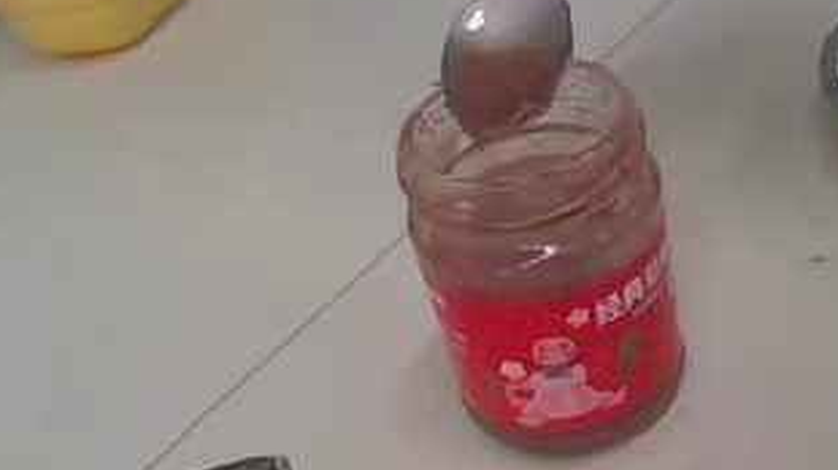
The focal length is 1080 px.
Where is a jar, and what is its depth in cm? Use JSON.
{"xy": [536, 228], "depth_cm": 22.2}
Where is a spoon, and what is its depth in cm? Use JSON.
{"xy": [506, 44], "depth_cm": 22.2}
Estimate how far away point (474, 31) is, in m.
0.222
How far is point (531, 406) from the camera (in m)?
0.256
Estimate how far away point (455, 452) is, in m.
0.278
